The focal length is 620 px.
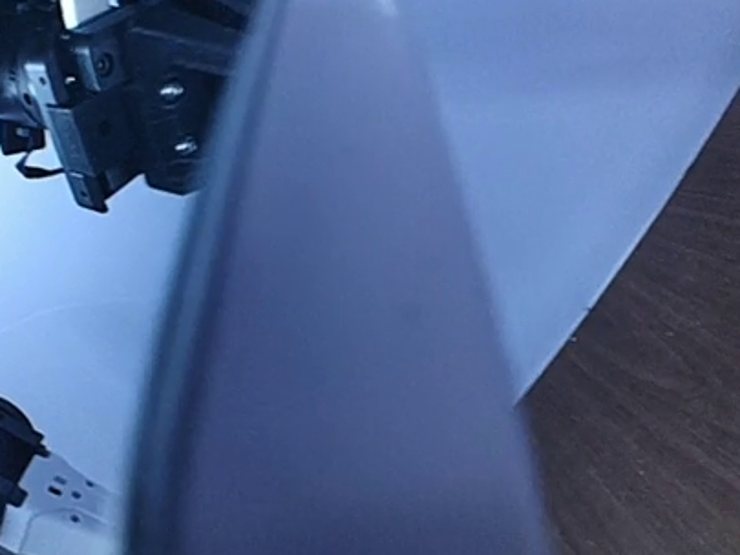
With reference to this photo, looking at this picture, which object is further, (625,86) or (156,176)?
(625,86)

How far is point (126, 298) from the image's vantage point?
1.787 feet

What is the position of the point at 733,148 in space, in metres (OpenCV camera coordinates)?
(0.332, -0.114, 0.490)

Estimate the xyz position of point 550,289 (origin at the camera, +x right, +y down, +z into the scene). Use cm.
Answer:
(18.1, 1.3, 60.5)

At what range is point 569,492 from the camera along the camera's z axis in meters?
0.445

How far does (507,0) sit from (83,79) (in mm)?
452

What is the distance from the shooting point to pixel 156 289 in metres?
0.545

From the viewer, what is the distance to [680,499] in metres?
0.352

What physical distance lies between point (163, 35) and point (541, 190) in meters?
0.463

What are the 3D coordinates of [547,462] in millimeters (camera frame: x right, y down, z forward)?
(145, 155, 486)

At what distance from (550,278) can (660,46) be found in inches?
10.60

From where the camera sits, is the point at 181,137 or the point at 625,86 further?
the point at 625,86

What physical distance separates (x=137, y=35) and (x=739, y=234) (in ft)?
1.478

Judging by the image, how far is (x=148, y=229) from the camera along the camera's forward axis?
530mm

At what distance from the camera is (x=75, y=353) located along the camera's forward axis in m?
0.547

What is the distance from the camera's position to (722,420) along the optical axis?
0.359 m

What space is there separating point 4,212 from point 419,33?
0.414m

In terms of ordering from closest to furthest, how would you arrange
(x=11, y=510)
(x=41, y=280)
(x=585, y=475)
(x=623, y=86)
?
(x=11, y=510), (x=585, y=475), (x=41, y=280), (x=623, y=86)

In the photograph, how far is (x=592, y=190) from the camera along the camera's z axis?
0.586 meters

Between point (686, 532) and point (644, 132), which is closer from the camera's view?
point (686, 532)

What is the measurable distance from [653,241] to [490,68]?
0.721 ft

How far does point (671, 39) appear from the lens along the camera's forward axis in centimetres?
56.0

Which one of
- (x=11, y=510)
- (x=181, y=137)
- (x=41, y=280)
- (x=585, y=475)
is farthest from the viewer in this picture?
(x=41, y=280)
